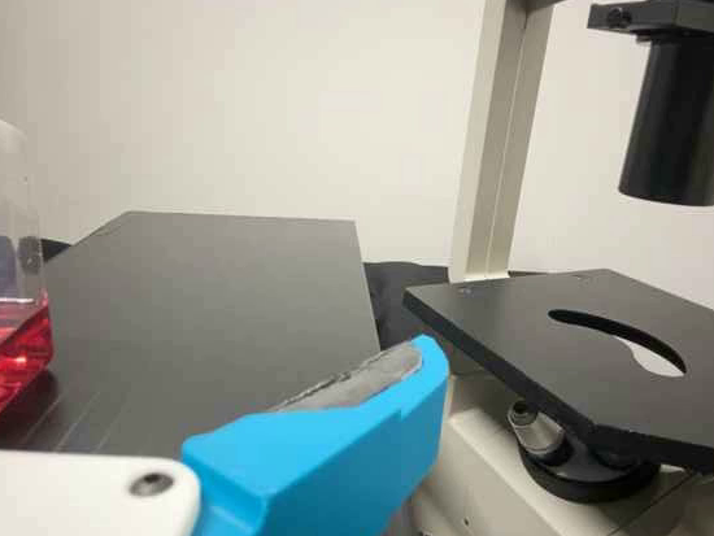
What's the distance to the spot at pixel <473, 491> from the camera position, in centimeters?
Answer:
35.5 cm
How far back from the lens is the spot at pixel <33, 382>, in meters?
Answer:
0.274 m
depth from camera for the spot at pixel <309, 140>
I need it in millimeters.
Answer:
1027 mm
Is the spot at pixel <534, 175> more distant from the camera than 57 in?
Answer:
no
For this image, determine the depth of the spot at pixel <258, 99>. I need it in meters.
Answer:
1.001 m
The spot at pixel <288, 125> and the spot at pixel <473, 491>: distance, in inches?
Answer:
31.3 in
